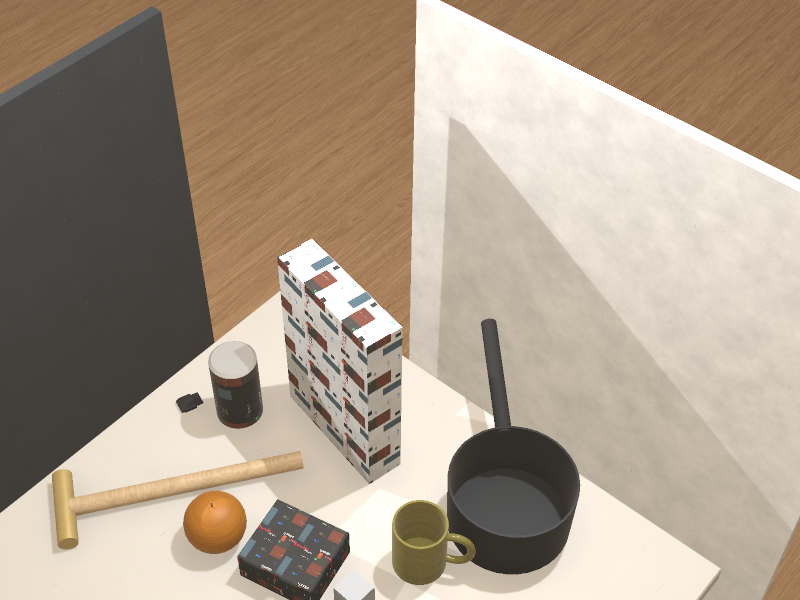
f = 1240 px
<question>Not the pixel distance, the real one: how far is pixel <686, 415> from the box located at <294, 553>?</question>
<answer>0.74 metres</answer>
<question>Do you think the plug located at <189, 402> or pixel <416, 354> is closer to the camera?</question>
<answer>the plug located at <189, 402></answer>
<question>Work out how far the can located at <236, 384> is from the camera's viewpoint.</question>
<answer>1.68 metres</answer>
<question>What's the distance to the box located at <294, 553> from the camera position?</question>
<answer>1.57 metres</answer>
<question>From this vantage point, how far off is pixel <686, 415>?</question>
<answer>1.98 metres</answer>
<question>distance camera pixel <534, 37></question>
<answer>3.86 metres</answer>
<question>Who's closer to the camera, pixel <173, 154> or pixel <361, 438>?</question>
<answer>pixel <361, 438></answer>
